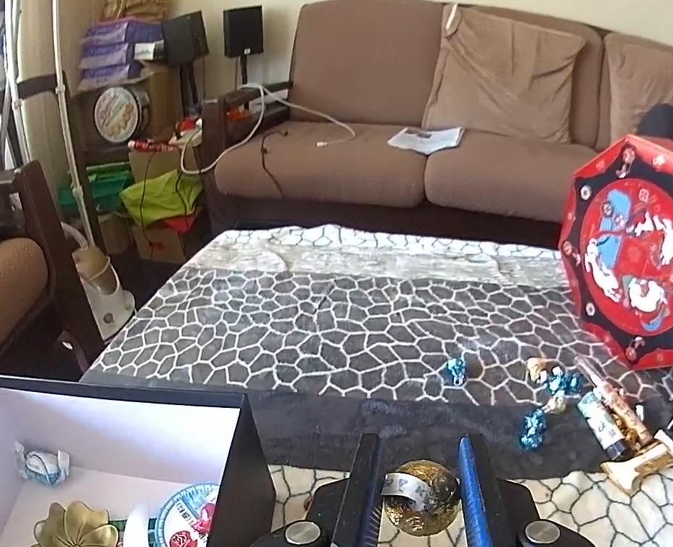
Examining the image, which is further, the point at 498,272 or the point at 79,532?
the point at 498,272

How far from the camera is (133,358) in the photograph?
19.83 inches

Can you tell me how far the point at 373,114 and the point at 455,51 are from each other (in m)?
0.375

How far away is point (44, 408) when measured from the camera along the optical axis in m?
0.315

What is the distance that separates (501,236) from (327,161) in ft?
1.721

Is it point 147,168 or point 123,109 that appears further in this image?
point 123,109

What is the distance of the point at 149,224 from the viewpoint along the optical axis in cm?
149.5

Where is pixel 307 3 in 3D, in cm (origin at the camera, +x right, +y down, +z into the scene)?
(-17.5, -115.0, 165.1)

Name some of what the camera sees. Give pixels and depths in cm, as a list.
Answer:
- gold foil chocolate ball (422, 496): 10.1 cm
- black box (250, 449): 27.3 cm
- sofa (512, 175): 110.9 cm

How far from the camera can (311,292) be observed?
1.977 feet

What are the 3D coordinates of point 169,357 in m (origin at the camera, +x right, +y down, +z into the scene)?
(-0.203, 0.093, 0.502)

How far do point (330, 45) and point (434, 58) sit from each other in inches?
16.26

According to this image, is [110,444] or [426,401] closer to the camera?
[110,444]

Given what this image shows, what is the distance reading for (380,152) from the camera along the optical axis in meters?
1.213

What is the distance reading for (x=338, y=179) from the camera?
119.1cm

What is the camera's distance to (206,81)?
185.8 cm

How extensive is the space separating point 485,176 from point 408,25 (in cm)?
75.9

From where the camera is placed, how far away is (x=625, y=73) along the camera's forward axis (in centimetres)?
129.4
